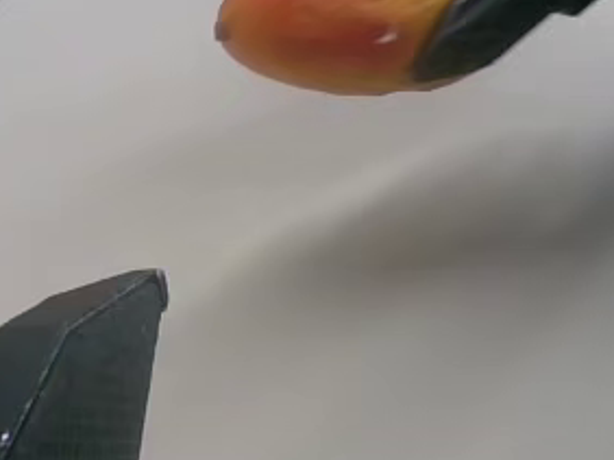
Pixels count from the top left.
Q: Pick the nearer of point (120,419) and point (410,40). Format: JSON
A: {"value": "point (120,419)"}
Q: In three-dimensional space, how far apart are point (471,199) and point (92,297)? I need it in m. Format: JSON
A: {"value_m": 0.298}
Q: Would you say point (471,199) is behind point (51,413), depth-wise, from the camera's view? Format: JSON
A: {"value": true}
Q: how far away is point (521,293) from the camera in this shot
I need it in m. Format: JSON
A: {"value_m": 0.326}
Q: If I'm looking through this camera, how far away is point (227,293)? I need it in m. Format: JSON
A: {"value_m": 0.324}
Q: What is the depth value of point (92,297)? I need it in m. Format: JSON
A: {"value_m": 0.087}
